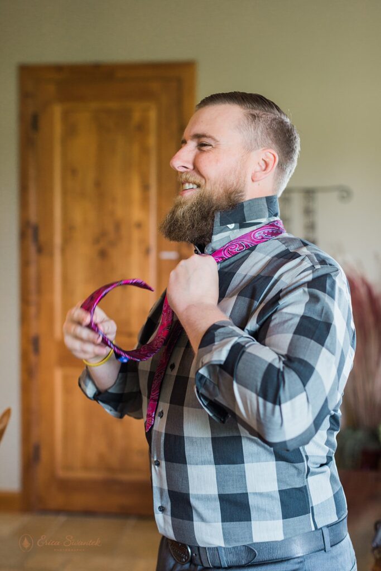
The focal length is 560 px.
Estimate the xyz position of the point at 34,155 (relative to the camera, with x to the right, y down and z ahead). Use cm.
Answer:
(-96, -80, 343)

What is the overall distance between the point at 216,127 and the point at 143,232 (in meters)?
2.15

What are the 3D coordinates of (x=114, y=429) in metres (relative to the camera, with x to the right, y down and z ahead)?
(-0.46, 0.87, 3.39)

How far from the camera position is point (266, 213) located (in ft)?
4.02

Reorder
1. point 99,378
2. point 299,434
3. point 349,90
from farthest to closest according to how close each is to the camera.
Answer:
point 349,90 > point 99,378 > point 299,434

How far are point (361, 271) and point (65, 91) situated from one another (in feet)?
6.83

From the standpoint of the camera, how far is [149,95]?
3.33 meters

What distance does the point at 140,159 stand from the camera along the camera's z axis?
3.34 metres

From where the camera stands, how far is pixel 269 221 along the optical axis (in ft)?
4.03

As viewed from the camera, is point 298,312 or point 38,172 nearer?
point 298,312

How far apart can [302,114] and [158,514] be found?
107 inches

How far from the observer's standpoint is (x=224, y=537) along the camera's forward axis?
100 centimetres

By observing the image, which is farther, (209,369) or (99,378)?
(99,378)

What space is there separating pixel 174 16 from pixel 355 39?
1059mm

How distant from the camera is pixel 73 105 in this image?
340cm

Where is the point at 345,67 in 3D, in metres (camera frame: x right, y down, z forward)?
(0.90, -1.26, 3.24)

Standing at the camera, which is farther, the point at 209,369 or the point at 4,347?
the point at 4,347

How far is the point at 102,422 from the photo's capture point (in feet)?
11.1

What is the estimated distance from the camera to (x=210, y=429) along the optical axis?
1040 mm

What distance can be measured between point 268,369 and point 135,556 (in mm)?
2482

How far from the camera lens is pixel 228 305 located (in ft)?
3.56

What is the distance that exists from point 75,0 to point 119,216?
4.37ft

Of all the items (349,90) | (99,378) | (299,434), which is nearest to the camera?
(299,434)
